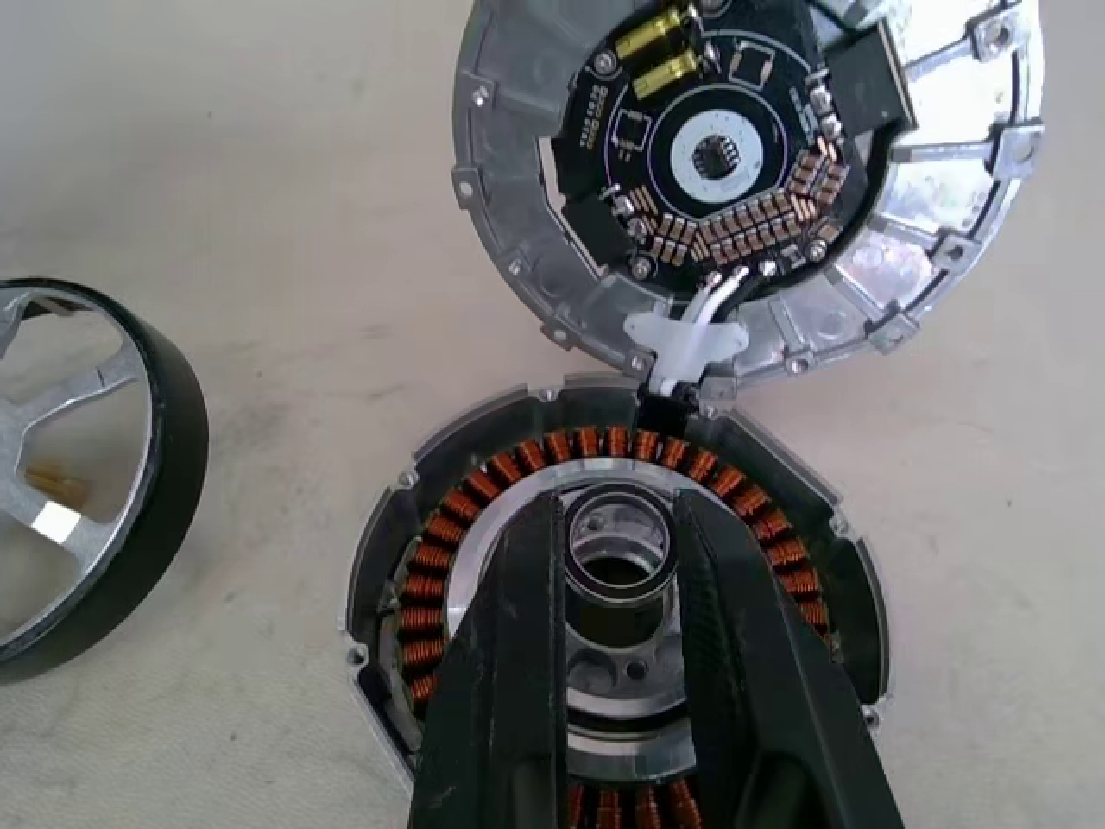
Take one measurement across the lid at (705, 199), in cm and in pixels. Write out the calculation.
Real span ≈ 9.1 cm
Opposite edges: (458, 199), (1010, 199)
Span in the image = 1010 − 458 = 552 px
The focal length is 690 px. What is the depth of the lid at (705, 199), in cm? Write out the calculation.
Depth = focal length × real span ÷ span in the image = 690 × 9.1 ÷ 552 = 11.4 cm
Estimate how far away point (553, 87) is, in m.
0.112
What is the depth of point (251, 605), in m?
0.144
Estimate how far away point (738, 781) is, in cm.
6.2
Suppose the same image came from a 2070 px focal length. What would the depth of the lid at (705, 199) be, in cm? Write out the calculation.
Depth = focal length × real span ÷ span in the image = 2070 × 9.1 ÷ 552 = 34.1 cm
